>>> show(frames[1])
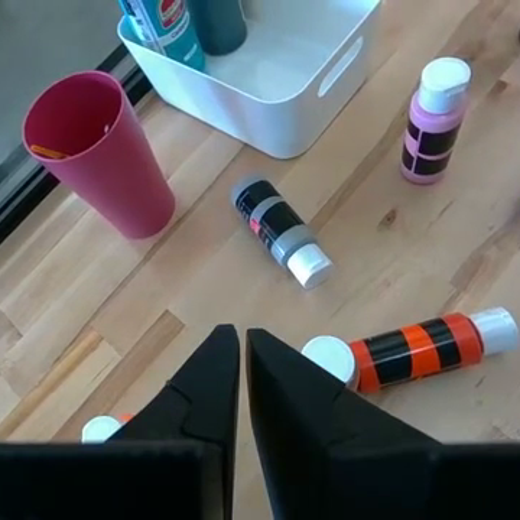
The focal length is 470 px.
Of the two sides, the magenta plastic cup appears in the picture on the left.
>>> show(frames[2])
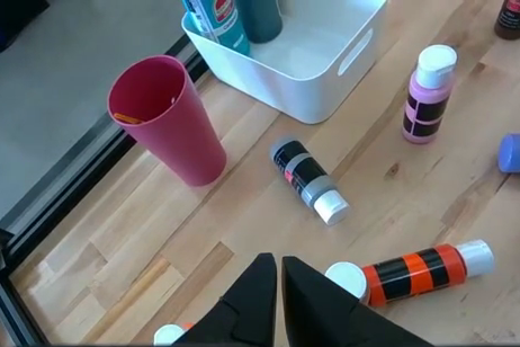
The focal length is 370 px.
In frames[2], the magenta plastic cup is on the left.
